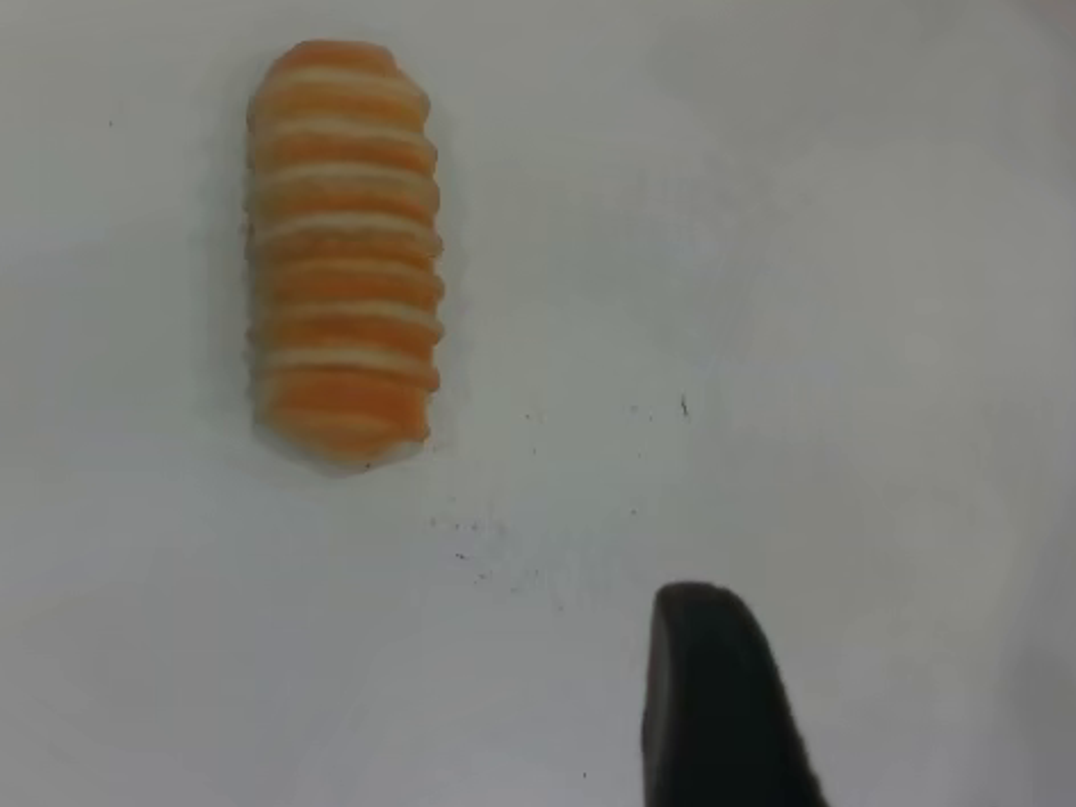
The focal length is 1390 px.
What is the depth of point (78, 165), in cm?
47.1
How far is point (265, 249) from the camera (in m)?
0.421
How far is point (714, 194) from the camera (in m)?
0.485
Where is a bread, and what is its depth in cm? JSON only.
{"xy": [343, 158], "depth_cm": 42.2}
